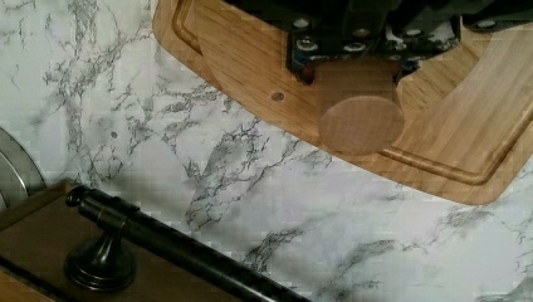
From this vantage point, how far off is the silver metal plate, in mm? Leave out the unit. 370
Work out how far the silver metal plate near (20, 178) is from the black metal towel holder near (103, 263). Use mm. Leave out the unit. 155
